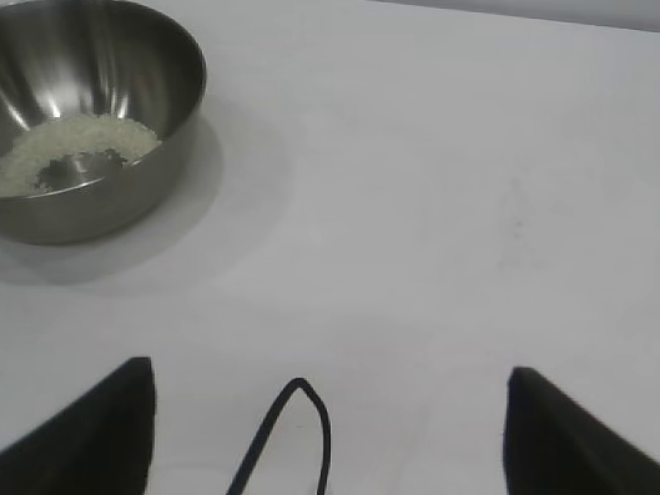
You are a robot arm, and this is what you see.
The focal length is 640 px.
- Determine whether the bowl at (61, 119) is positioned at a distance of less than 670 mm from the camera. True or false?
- True.
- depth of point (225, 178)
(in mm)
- 481 mm.
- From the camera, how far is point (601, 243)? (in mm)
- 442 mm.
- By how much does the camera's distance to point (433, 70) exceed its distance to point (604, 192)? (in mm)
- 111 mm.
